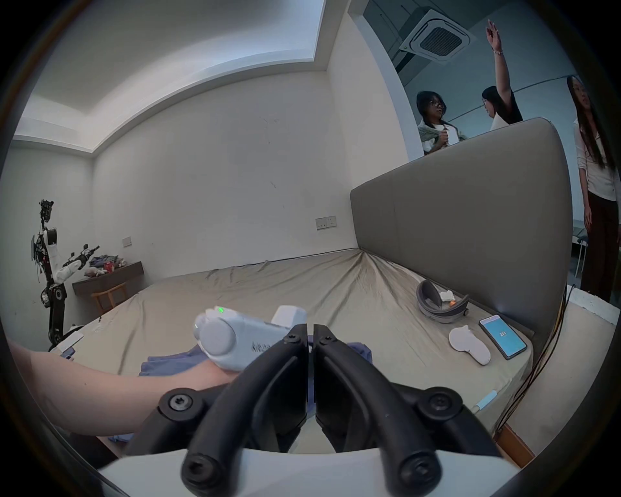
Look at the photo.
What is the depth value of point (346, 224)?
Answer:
Roughly 155.9 cm.
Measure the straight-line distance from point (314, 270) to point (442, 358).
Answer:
Roughly 87.2 cm.
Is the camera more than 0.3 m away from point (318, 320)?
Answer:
Yes.
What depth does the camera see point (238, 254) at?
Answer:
Roughly 152.3 cm.
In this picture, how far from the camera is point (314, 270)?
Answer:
Roughly 111.1 cm.
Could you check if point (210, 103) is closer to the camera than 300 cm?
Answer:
Yes.
